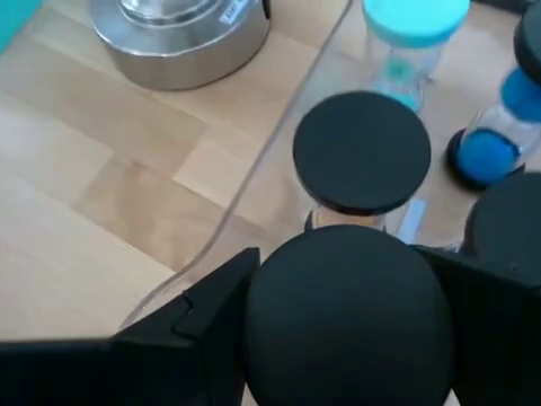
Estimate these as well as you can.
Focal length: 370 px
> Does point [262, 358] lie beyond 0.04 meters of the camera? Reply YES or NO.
YES.
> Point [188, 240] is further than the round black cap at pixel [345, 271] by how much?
0.147 meters.
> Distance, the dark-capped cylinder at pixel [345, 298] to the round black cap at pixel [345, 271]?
0.006 meters.
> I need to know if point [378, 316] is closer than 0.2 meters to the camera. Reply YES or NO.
YES.
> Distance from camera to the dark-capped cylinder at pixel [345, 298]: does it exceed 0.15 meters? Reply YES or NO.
NO.
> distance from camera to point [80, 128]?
0.273 meters.
